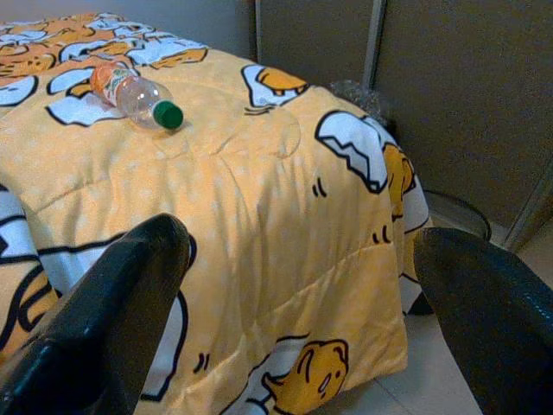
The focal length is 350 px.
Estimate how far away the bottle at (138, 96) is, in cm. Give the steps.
Physical size ≈ 5.3 cm
Opposite edges: (127, 117), (148, 79)
Size in the image = √((148 − 127)² + (117 − 79)²) = 43 px
Depth = focal length × physical size ÷ size in the image = 350 × 5.3 ÷ 43 = 43.1 cm
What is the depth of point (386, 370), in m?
0.54
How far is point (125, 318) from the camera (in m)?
0.06
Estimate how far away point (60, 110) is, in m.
0.44
